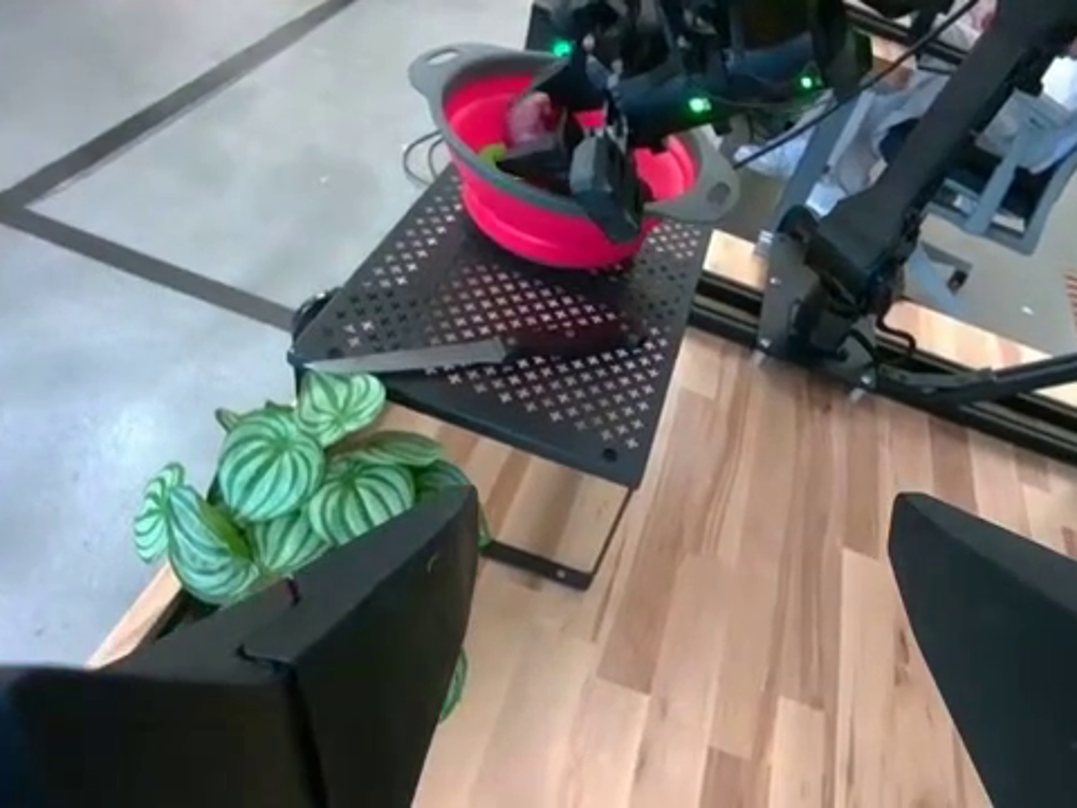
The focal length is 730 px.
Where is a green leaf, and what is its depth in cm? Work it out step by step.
Location: (339, 402)
Endpoints: (299, 408), (380, 412)
Apparent size = √((380 − 299)² + (412 − 408)²) = 81 px
Real size ≈ 4.6 cm
Depth = focal length × real size ÷ apparent size = 730 × 4.6 ÷ 81 = 41.5 cm
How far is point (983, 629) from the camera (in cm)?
8.4
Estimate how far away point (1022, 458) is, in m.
0.741
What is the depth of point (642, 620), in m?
0.514
